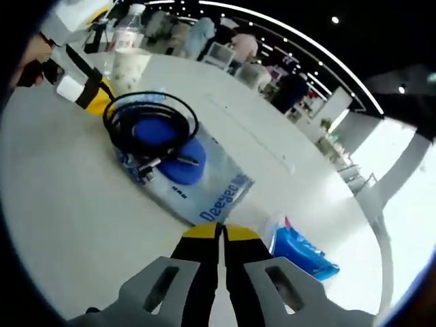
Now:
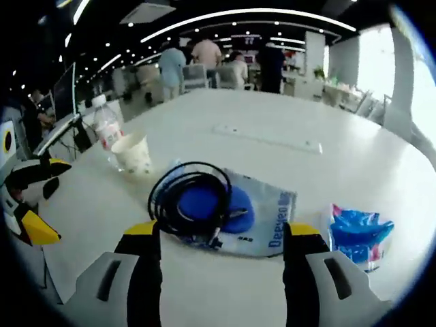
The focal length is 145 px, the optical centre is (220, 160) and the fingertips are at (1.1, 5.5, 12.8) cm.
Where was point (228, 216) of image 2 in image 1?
[176, 157]
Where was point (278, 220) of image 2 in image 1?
[223, 195]
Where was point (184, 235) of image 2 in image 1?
[120, 149]
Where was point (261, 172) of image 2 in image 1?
[231, 149]
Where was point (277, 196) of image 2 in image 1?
[234, 174]
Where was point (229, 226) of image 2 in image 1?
[170, 170]
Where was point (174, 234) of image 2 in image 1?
[113, 143]
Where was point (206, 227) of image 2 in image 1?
[146, 153]
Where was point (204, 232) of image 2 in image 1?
[141, 157]
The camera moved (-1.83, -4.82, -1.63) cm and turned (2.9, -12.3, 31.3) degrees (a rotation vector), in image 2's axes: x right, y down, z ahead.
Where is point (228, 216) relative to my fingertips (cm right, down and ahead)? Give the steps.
In image 1: (176, 157)
Lens distortion: small
Without the rotation = (176, 157) rotated by (-2.9, 12.3, -31.3) degrees = (213, 178)
Shift in y = 178 - 216 = -38 px
Pixels from centre = 178 - 160 = 18 px
Depth = (focal length * move down - pixels from centre * move ahead) / shift = (145 * (-4.82) - 18 * (-1.63)) / (-38) = (-698.9 - (-29.34)) / (-38) = -669.56 / (-38) = 17.6 cm
Right of the camera: about 1.0 cm
Down from the camera: about 7.1 cm
Offset = (right, down, depth) - fingertips = (1.0, 7.1, 17.6) - (1.1, 5.5, 12.8) = (-0.1, 1.6, 4.8) cm
Would closing now pinch that exact spot? no
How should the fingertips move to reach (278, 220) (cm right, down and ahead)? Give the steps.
In image 1: (223, 195)
Lens distortion: too large to triangulate
Estimated depth: about 16.1 cm
Right of the camera: about 7.2 cm
Down from the camera: about 7.5 cm
Offset = (right, down, depth) - fingertips = (7.2, 7.5, 16.1) - (1.1, 5.5, 12.8) = (6.1, 2.0, 3.3) cm
Would closing now pinch that exact spot? no
